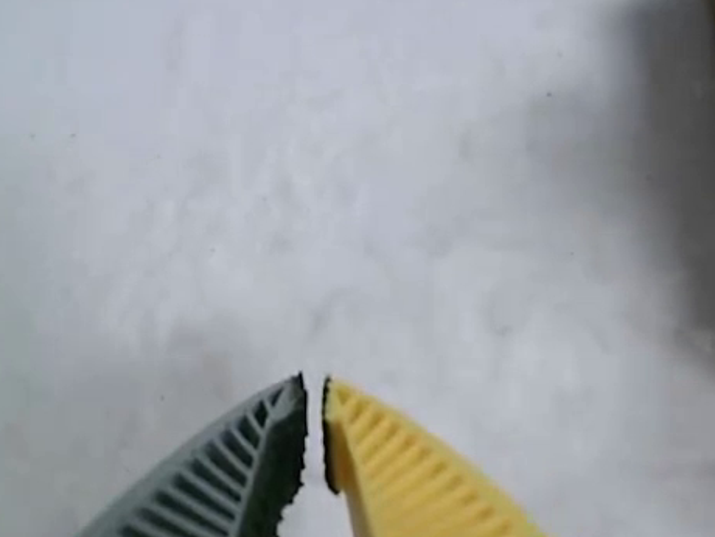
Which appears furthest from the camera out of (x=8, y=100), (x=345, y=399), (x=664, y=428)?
(x=8, y=100)

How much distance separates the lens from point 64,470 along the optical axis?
7.01 inches

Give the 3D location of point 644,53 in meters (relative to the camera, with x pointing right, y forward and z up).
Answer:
(0.095, 0.233, 0.071)

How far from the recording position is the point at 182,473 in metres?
0.102

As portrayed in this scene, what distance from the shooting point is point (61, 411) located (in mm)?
185

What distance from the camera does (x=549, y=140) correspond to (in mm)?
219

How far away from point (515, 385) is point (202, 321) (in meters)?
0.087

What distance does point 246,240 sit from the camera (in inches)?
8.12

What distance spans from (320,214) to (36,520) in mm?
109

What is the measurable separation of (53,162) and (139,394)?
8.2 cm

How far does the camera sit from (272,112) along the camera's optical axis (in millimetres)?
226

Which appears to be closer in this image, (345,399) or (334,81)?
(345,399)

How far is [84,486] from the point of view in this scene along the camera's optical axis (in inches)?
6.99

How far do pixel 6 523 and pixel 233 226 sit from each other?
0.096m

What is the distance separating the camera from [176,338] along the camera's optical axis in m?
0.193

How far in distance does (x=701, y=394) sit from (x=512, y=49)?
12.4 cm

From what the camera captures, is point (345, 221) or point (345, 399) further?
point (345, 221)

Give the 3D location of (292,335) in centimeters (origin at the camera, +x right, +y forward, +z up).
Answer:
(-1.8, 19.3, -1.8)

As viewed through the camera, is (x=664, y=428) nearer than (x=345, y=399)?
No

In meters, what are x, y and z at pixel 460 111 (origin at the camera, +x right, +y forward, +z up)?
(0.033, 0.225, 0.051)

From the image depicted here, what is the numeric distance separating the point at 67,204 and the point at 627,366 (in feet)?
0.549

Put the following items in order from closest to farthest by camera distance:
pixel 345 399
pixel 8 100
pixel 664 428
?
pixel 345 399, pixel 664 428, pixel 8 100

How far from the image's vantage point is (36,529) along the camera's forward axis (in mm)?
172
